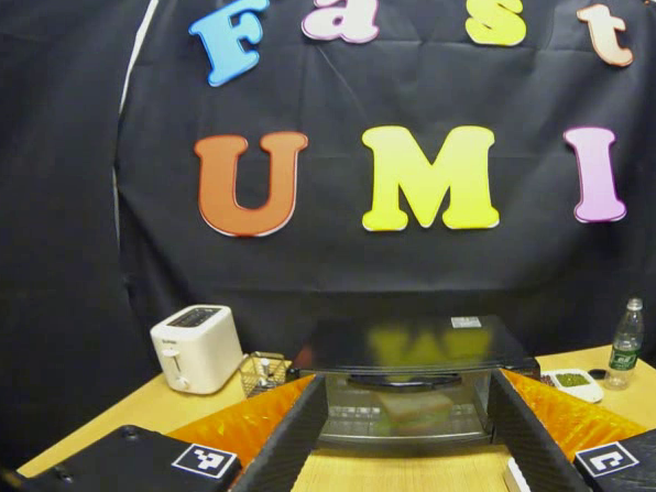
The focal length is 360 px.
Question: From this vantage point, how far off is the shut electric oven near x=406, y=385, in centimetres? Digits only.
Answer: 39.8

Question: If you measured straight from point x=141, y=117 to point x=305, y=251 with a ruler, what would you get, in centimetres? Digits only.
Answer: 68.3

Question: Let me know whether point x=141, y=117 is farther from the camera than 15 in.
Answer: yes

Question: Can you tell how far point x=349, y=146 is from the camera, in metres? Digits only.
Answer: 0.850

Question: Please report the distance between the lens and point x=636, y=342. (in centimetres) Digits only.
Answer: 42.4

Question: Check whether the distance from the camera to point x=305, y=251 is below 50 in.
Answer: yes

